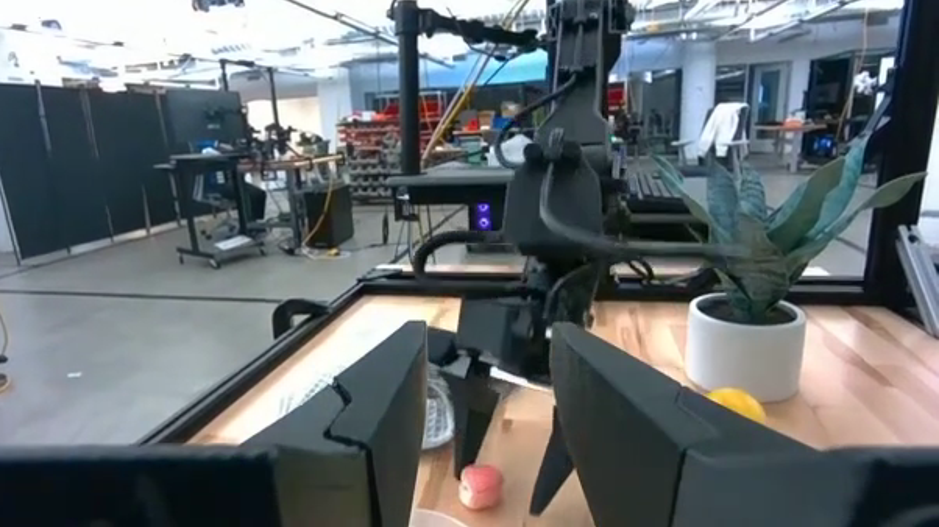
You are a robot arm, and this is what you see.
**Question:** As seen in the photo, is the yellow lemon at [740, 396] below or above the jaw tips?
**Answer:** In the photo, the yellow lemon at [740, 396] is below the jaw tips.

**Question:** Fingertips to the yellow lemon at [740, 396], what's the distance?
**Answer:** The straight-line distance between the gripper tips and the yellow lemon at [740, 396] is 38.8 centimeters.

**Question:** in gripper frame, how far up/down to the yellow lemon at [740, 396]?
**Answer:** The TCP, moving up or down in the end effector's frame to center on the yellow lemon at [740, 396], needs to go 19.2 centimeters down.

